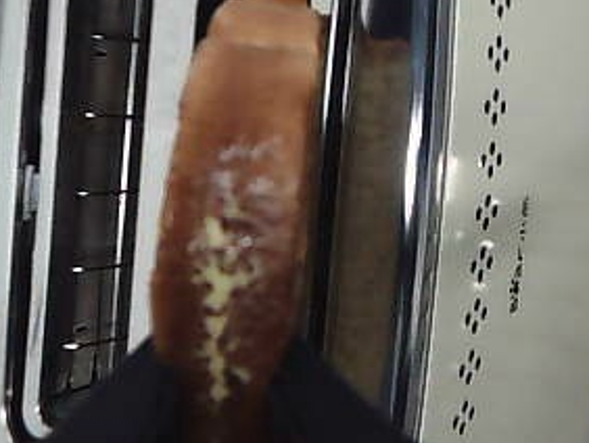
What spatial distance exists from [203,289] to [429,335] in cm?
13.9

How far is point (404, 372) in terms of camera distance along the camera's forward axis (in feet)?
0.769

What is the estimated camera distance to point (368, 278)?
0.231 meters

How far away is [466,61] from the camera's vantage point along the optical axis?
231mm

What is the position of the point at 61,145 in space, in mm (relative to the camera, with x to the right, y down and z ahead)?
(-75, -24, 300)

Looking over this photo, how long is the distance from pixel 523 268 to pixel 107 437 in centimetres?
19.9

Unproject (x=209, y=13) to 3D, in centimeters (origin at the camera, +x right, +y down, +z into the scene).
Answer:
(-2.3, -5.8, 25.9)

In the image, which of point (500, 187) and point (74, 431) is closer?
point (74, 431)

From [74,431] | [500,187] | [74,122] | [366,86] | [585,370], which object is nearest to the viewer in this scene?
[74,431]

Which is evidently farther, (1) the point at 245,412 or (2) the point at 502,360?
(2) the point at 502,360

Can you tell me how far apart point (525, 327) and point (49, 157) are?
0.155 metres

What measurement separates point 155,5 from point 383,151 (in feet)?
0.283

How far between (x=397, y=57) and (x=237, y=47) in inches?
4.44

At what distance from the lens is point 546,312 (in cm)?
29.6

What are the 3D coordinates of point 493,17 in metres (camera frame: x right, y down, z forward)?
(0.050, -0.051, 0.240)

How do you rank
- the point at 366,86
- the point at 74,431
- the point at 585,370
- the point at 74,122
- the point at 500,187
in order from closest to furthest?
the point at 74,431 → the point at 366,86 → the point at 500,187 → the point at 74,122 → the point at 585,370

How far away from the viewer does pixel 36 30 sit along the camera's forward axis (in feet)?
0.992

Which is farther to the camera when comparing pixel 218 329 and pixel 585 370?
pixel 585 370

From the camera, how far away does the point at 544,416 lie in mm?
311

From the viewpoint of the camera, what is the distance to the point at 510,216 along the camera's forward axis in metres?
0.263

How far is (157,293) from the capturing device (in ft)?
0.357

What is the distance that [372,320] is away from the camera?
9.14 inches
